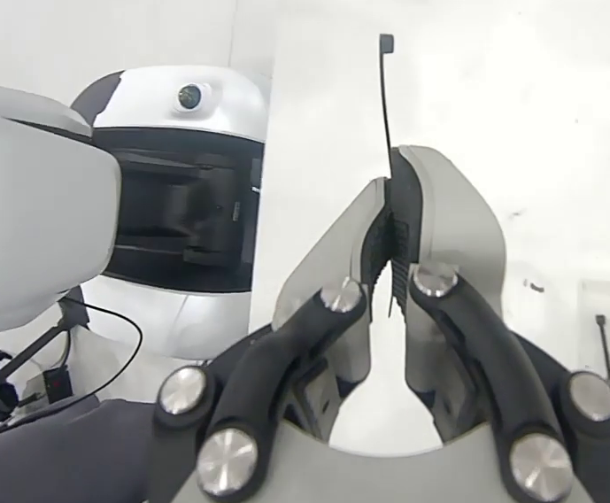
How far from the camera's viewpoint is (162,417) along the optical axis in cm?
7.7

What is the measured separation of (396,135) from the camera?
270 mm

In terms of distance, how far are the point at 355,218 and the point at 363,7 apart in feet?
0.798

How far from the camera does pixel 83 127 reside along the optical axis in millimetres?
508

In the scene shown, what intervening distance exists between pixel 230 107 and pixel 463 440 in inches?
32.30

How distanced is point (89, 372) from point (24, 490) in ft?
4.064

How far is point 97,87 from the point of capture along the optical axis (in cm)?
104.1

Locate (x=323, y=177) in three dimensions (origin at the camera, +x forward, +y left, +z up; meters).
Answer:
(0.304, -0.017, 0.053)

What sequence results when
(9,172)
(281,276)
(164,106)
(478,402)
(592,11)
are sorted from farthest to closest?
(164,106)
(9,172)
(281,276)
(592,11)
(478,402)

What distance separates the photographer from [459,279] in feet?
0.257

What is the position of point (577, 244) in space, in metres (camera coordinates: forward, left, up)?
(0.213, -0.151, 0.002)

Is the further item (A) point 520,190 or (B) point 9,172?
(B) point 9,172

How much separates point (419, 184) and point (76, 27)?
2.005 meters

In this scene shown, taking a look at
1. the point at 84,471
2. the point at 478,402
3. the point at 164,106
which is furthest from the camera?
the point at 164,106

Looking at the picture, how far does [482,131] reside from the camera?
0.780 feet

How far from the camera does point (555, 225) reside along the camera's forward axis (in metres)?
0.219

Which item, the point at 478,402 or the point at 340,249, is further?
the point at 340,249

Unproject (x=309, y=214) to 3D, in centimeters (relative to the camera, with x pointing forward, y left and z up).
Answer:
(31.2, -0.7, 2.7)

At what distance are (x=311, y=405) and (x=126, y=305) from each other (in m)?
0.921

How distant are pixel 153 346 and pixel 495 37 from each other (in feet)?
2.781

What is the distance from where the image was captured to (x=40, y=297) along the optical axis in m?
0.460

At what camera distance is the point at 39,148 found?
407mm

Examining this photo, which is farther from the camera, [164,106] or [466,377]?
[164,106]
